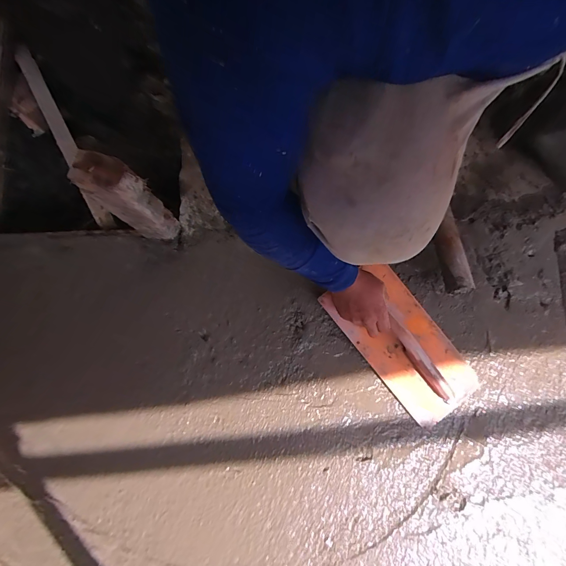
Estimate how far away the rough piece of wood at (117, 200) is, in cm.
58.4
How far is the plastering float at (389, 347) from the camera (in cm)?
59.8
